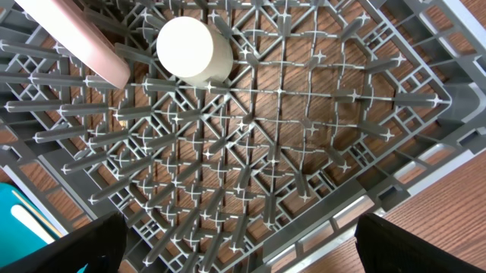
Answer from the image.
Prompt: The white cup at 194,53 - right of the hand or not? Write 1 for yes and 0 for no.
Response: 0

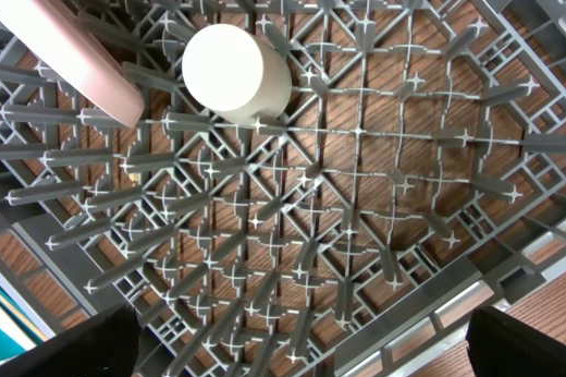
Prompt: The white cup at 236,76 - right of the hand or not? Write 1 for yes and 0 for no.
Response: 0

